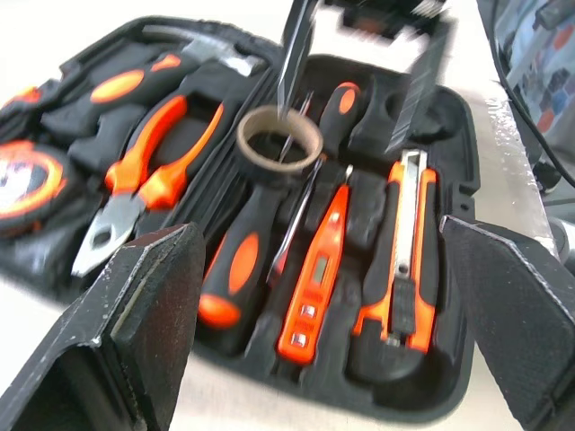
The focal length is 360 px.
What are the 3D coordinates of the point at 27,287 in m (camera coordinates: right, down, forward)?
(-0.117, 0.032, 0.159)

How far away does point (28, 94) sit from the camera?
0.702 feet

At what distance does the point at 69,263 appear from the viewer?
6.38 inches

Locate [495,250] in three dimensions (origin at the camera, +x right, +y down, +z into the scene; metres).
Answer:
(0.045, 0.007, 0.075)

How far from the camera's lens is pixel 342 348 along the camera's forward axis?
6.08 inches

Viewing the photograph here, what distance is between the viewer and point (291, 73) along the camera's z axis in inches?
8.22

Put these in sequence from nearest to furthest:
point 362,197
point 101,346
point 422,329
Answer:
point 101,346 < point 422,329 < point 362,197

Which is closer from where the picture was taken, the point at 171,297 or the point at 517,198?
the point at 171,297

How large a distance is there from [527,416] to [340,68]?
25.9 centimetres

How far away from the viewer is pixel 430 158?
232mm

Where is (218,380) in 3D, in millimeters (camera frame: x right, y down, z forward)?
(-30, 71, 154)

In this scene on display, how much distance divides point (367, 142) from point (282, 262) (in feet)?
0.352

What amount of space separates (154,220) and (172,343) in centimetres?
11.9

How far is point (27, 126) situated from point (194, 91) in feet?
0.332

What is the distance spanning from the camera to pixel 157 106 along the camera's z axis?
0.739 ft

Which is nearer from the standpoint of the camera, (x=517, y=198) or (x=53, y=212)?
(x=53, y=212)

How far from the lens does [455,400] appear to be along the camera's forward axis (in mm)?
139

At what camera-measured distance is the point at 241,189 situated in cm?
19.9

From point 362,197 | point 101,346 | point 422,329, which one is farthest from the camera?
point 362,197

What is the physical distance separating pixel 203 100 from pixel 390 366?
0.657 feet

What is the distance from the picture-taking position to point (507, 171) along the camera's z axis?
26.3 cm

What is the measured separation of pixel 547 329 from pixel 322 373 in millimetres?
101

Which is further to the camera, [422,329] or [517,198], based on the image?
[517,198]
